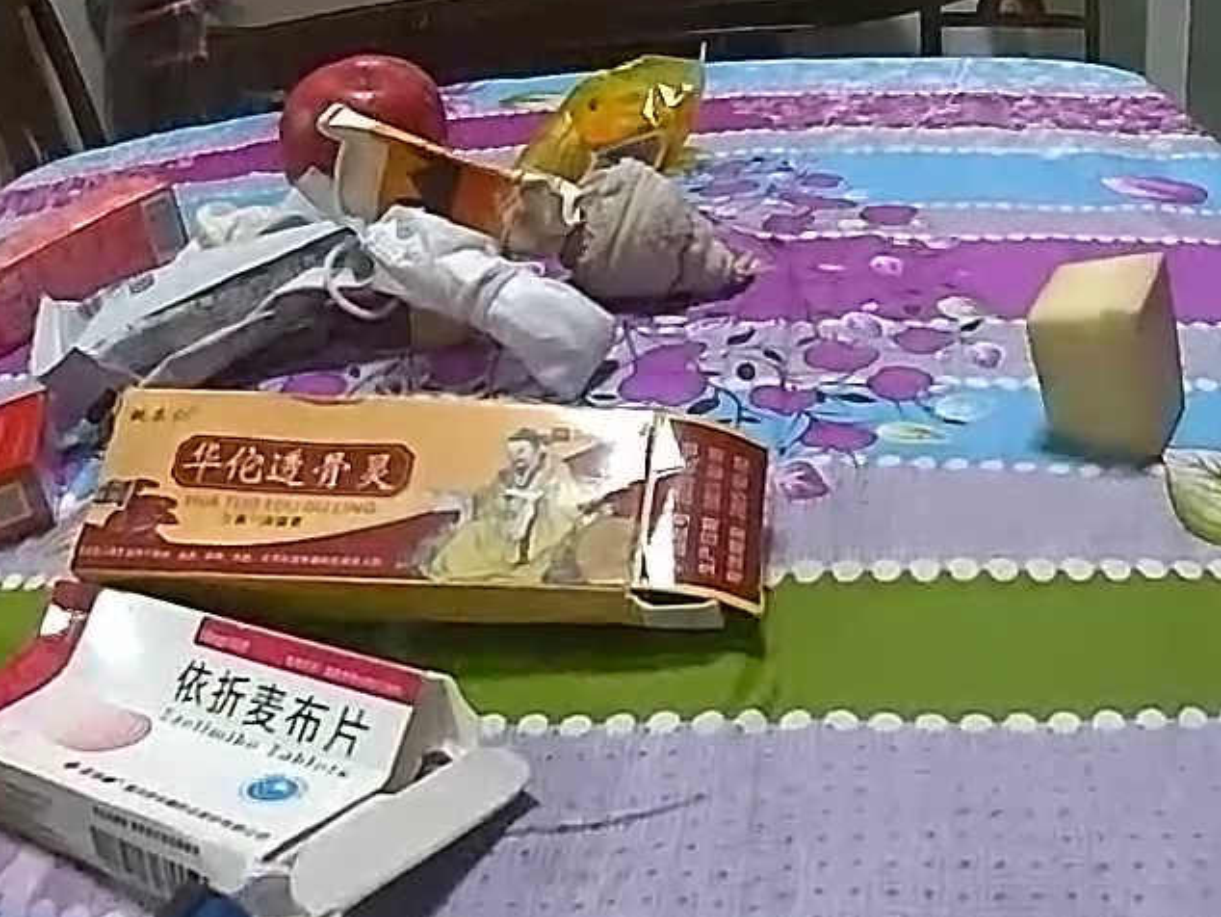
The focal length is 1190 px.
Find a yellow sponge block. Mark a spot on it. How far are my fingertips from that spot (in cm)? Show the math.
Where the fingertips would meet: at (762, 901), depth ≈ 12.9 cm
Yellow sponge block: at (1104, 336), depth ≈ 28.3 cm
Ahead = object depth - fingertip depth = 28.3 - 12.9 = 15.4 cm
Right of the fingertips ≈ 8.7 cm
Down from the fingertips ≈ -9.7 cm
Distance = √(ahead² + right² + down²) = √(15.4² + 8.7² + (-9.7)²) = 20.2 cm
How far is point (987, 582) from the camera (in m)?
0.261
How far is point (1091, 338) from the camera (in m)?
0.284
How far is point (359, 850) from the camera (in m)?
0.189
